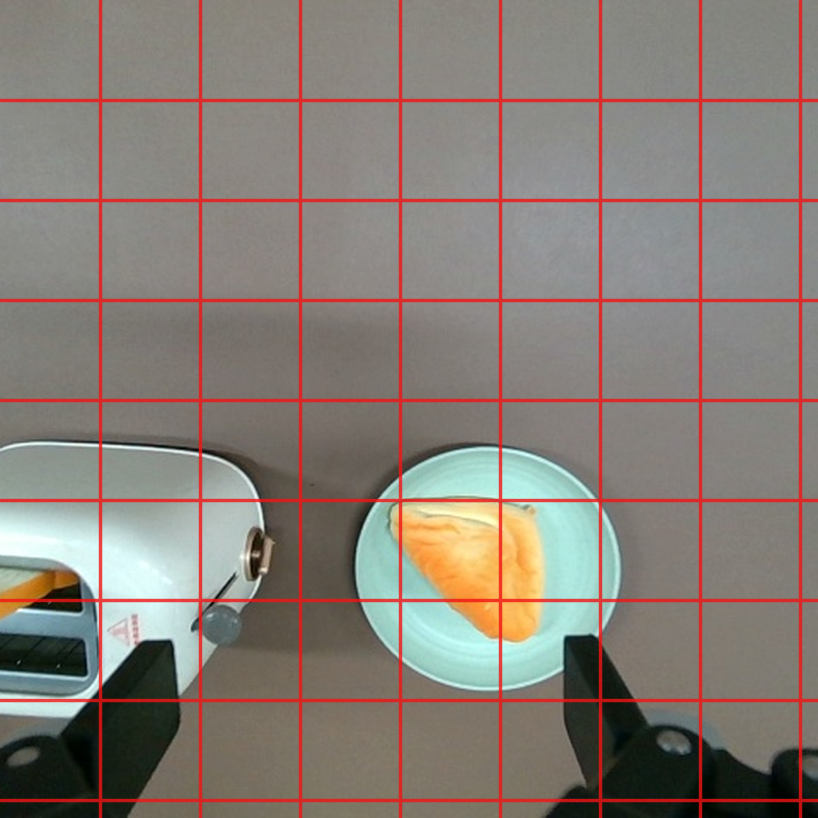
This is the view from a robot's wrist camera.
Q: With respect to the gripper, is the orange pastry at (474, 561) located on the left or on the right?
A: Confirmed: right.
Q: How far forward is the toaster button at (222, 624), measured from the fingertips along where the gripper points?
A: 21.8 centimeters more.
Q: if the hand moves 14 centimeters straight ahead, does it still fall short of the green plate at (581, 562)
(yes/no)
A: Yes
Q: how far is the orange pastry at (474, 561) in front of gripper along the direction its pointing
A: 30.7 centimeters from the fingertips.
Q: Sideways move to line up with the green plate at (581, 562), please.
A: Maybe 13.4 centimeters right.
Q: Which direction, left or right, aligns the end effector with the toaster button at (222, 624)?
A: Hmm, left.
